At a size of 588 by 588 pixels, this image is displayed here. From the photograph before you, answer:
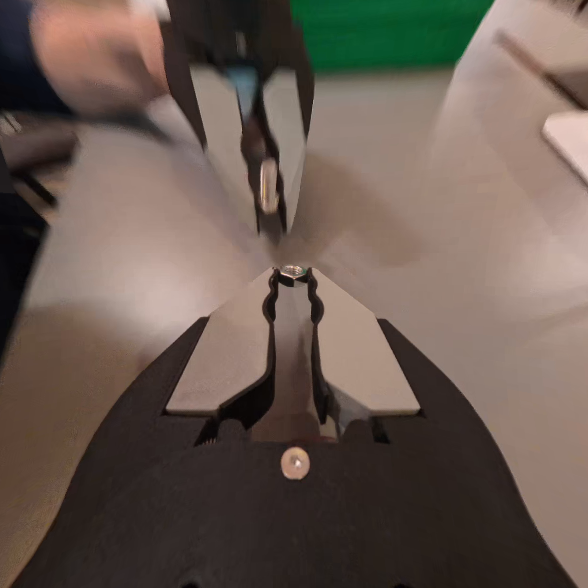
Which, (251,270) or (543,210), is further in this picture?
(543,210)

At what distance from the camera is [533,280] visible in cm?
19.7

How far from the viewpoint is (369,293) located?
0.628 ft

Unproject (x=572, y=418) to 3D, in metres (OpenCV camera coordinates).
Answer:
(0.175, 0.078, 0.155)

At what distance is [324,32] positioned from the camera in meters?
0.302

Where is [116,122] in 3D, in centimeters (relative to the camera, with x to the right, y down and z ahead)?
(-20.4, -19.8, 28.5)

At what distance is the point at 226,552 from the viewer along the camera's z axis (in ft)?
0.128

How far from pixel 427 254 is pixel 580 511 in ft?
0.573

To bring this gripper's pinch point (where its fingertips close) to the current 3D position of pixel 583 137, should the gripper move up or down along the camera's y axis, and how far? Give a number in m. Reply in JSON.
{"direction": "up", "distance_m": 0.158}

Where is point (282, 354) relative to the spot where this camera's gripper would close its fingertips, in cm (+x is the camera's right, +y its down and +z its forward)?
(-0.7, 5.6, 1.8)

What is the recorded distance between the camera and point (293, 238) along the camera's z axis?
0.214 meters

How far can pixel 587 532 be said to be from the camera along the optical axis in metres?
0.132

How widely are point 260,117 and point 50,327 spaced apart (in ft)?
0.694

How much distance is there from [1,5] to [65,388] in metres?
0.353

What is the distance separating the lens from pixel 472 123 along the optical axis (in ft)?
0.947

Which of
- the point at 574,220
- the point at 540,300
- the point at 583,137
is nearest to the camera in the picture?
the point at 540,300

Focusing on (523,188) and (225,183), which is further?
(523,188)

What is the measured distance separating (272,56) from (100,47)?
0.187 m

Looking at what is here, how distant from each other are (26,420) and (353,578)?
21.1 cm

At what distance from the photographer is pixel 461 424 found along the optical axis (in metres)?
0.061

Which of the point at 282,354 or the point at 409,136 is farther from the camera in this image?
the point at 409,136

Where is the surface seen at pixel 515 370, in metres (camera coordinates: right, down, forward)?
(0.150, 0.052, 0.167)

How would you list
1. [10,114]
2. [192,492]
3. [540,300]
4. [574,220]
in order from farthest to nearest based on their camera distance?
[10,114]
[574,220]
[540,300]
[192,492]

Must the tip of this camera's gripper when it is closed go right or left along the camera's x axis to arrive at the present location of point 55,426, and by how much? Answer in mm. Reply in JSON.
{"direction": "left", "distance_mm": 145}

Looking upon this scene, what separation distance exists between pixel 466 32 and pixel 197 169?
38.0cm

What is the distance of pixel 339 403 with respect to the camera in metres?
0.068

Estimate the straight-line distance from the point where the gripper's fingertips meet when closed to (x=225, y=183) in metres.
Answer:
0.075
